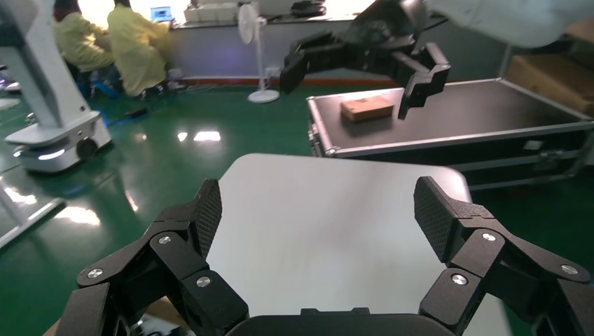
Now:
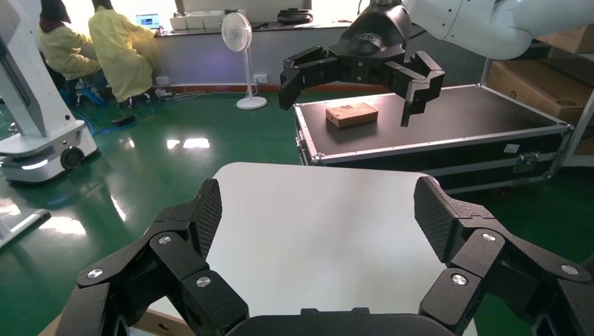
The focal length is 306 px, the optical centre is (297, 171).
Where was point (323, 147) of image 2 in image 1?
[337, 140]
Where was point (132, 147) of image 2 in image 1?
[144, 139]
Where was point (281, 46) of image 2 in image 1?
[294, 39]
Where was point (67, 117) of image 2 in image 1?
[82, 108]
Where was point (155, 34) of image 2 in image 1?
[169, 27]
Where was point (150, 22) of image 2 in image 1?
[164, 14]
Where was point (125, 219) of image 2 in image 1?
[137, 210]
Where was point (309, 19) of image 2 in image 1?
[322, 12]
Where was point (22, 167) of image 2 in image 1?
[39, 157]
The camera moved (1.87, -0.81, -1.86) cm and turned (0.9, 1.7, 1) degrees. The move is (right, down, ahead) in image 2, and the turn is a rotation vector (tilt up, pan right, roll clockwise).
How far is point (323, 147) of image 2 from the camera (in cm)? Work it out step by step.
In image 1: (337, 140)
Lens distortion: small
Corrected for the turn = (337, 140) rotated by (-0.9, -1.7, -1) degrees = (327, 144)
Parallax in x = 327 − 323 = 4 px, too small to triangulate
Estimated depth ≈ 135.4 cm
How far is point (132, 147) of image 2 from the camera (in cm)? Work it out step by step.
In image 1: (144, 139)
Lens distortion: small
Corrected for the turn = (144, 139) rotated by (-0.9, -1.7, -1) degrees = (132, 146)
Parallax in y = 146 − 147 = -1 px, too small to triangulate
Estimated depth ≈ 251.7 cm
